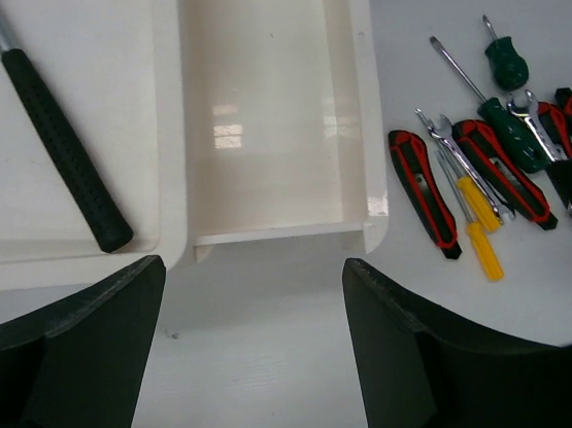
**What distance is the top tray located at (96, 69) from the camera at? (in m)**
0.231 meters

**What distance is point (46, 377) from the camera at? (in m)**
0.070 meters

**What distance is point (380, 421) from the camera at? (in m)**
0.103 meters

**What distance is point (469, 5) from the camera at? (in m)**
0.490 meters

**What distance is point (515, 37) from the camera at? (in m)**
0.488 meters

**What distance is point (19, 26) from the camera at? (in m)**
0.231 meters

